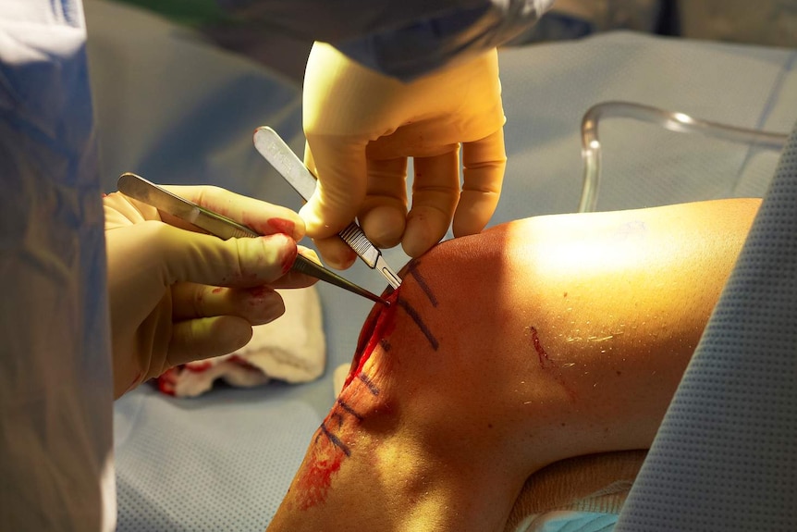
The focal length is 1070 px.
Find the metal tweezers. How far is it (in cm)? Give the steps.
Pixel: (225, 228)
Endpoints: (119, 178), (389, 303)
Apparent size = √((389 − 119)² + (303 − 178)²) = 298 px
Real size ≈ 13.5 cm
Depth = focal length × real size ÷ apparent size = 1070 × 13.5 ÷ 298 = 48.5 cm
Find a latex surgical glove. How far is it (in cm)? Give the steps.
Pixel: (383, 146)
Endpoints: (311, 170), (501, 131)
Apparent size = √((501 − 311)² + (170 − 131)²) = 194 px
Real size ≈ 9.3 cm
Depth = focal length × real size ÷ apparent size = 1070 × 9.3 ÷ 194 = 51.3 cm
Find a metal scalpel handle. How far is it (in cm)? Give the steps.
Pixel: (306, 191)
Endpoints: (256, 129), (398, 285)
Apparent size = √((398 − 256)² + (285 − 129)²) = 211 px
Real size ≈ 10.3 cm
Depth = focal length × real size ÷ apparent size = 1070 × 10.3 ÷ 211 = 52.2 cm
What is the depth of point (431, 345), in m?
0.465
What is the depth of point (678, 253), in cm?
45.9
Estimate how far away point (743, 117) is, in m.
0.765
